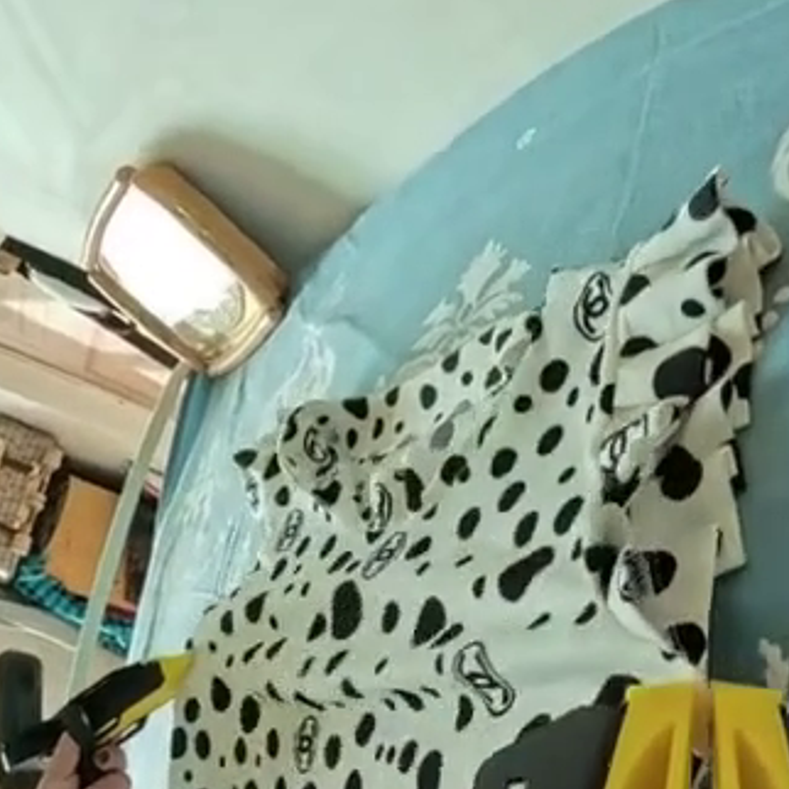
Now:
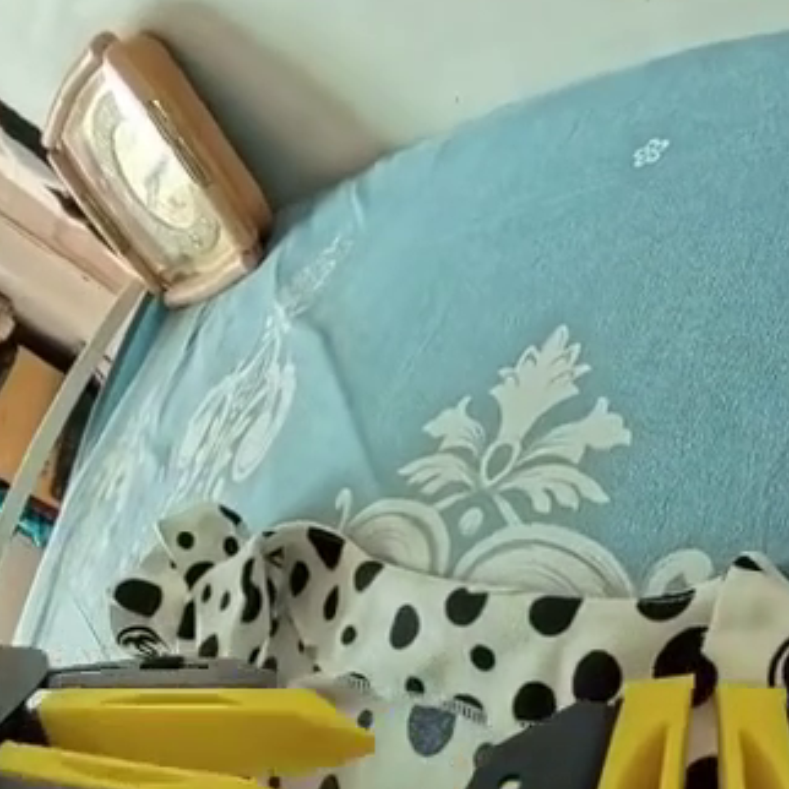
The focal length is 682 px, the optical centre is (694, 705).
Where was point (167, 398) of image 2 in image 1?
[232, 429]
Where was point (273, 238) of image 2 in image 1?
[291, 295]
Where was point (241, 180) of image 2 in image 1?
[257, 257]
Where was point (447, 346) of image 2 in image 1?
[429, 284]
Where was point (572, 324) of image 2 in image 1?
[495, 238]
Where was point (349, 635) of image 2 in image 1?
[394, 432]
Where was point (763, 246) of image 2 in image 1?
[584, 158]
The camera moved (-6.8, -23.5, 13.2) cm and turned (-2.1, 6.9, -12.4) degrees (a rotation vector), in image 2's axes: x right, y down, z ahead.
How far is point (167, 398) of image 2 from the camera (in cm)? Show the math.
Same point in image 1: (232, 429)
Lens distortion: too large to triangulate
Depth by eye ≈ 61.0 cm
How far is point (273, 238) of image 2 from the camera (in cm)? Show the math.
Same point in image 1: (291, 295)
Lens distortion: too large to triangulate
Depth by eye ≈ 59.7 cm
